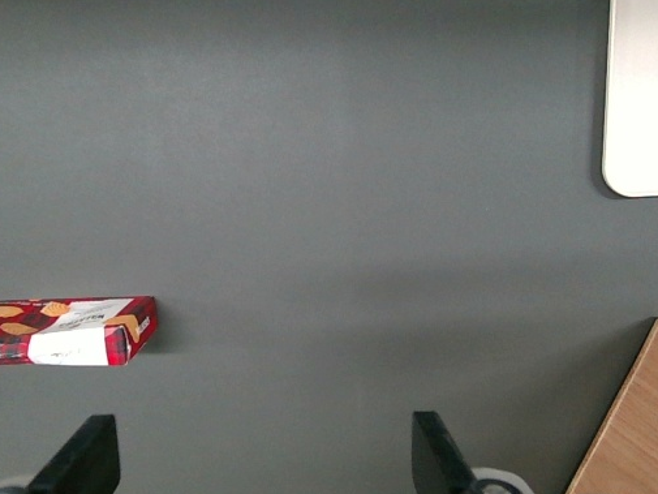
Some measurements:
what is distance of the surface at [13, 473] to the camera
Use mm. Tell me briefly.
Looking through the camera, the surface at [13, 473] is about 601 mm away.
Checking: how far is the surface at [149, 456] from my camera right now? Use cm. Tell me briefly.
The surface at [149, 456] appears at a camera distance of 59.8 cm.
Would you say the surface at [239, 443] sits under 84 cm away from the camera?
yes
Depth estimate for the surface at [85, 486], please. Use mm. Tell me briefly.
From the lens, the surface at [85, 486] is about 116 mm away.
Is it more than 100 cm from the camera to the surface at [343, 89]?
no
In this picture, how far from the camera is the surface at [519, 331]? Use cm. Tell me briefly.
From the lens, the surface at [519, 331] is about 60.0 cm away.
